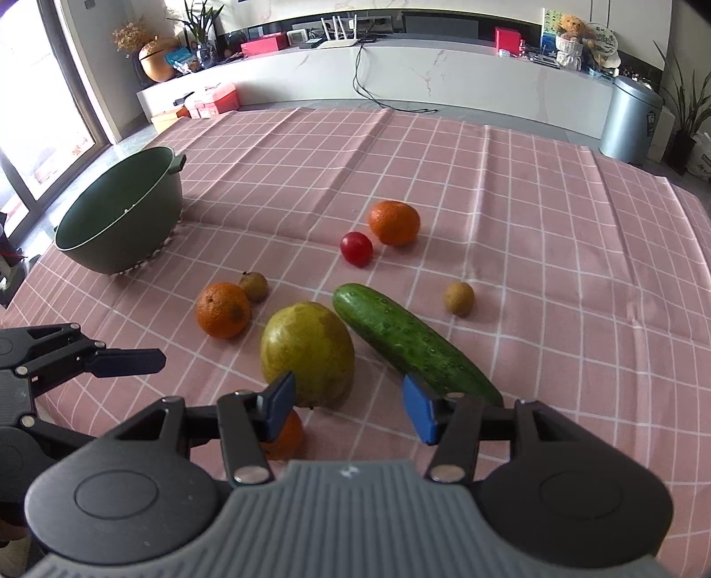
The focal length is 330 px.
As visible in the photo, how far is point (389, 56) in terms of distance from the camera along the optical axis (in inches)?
50.66

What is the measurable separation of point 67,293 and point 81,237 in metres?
0.084

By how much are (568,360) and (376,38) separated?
1.865 metres

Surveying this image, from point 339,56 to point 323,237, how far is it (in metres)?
1.549

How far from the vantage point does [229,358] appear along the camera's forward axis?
26.1 centimetres

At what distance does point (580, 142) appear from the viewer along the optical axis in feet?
3.797

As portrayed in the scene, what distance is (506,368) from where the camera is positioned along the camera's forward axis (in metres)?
0.226

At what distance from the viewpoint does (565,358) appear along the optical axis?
0.223 meters

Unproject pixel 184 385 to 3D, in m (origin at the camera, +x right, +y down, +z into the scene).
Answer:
(-0.142, 0.072, 0.251)

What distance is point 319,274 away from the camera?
11.92 inches

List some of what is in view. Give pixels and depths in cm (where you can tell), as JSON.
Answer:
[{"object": "green colander bowl", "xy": [120, 214]}, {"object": "cucumber", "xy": [413, 340], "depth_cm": 21.1}, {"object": "red tomato", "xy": [357, 249], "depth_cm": 29.2}, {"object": "large yellow-green pear", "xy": [308, 351], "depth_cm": 19.4}, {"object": "metal bin", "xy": [629, 120]}, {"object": "white cabinet", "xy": [445, 76], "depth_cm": 128.1}]

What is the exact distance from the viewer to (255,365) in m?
0.255

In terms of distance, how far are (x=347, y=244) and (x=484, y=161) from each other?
9.36 inches

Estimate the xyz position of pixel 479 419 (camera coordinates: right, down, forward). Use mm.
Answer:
(35, 33, 83)

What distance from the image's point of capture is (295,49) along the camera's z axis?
1.438 meters

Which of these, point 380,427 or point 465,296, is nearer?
point 380,427

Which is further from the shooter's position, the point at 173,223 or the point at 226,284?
the point at 173,223

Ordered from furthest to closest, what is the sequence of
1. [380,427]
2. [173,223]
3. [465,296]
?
[173,223] → [465,296] → [380,427]
